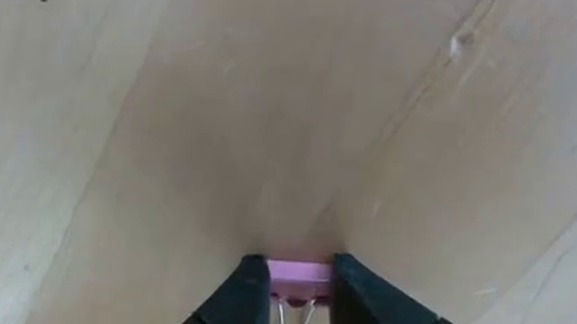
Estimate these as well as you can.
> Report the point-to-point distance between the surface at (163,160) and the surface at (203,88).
1.8 centimeters.
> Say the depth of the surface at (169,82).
9.0 centimeters.
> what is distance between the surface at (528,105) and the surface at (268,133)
4.9 centimeters.
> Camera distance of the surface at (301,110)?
9.4 centimeters.
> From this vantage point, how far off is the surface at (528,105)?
9.5 centimeters.
